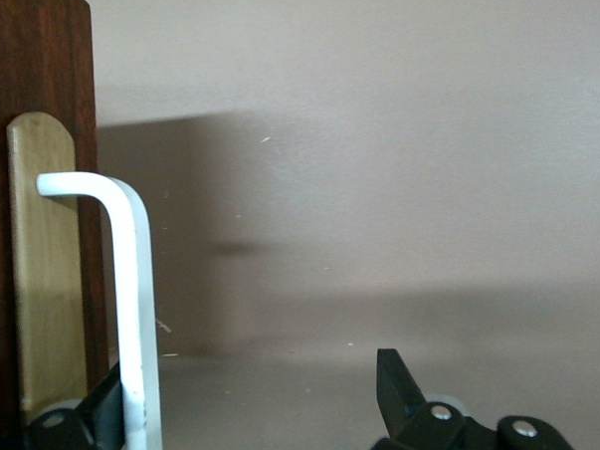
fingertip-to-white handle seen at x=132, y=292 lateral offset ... Left: 3.9cm.
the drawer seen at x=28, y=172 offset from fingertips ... Left: 7.8cm, up: 8.0cm, back: 2.8cm.
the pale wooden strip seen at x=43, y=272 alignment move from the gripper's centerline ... Left: 7.4cm, up: 4.6cm.
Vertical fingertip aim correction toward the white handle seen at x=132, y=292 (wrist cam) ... Up.
